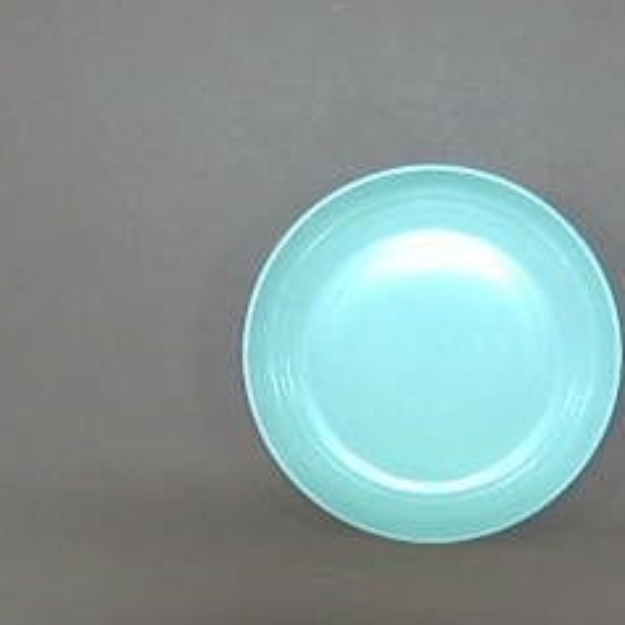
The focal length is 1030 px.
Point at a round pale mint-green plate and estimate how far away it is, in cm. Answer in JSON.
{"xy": [433, 352], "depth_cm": 55.4}
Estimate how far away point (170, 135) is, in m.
0.54
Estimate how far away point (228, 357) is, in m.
0.56
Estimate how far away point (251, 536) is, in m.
0.58
